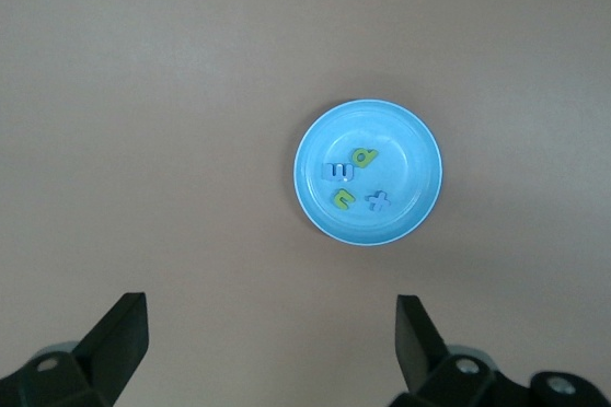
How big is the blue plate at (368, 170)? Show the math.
Real span ≈ 20.0 cm
Opposite edges: (315, 224), (420, 120)
Span in the image = √((420 − 315)² + (224 − 120)²) = 148 px
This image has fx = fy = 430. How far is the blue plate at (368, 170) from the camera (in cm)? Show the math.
Distance from the camera = focal length × real span ÷ span in the image = 430 × 20.0 ÷ 148 = 58.1 cm
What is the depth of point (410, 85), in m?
0.588
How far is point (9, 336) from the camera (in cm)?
63.2
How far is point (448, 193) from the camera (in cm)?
60.3
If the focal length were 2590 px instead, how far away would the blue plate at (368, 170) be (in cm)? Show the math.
Distance from the camera = focal length × real span ÷ span in the image = 2590 × 20.0 ÷ 148 = 350.0 cm
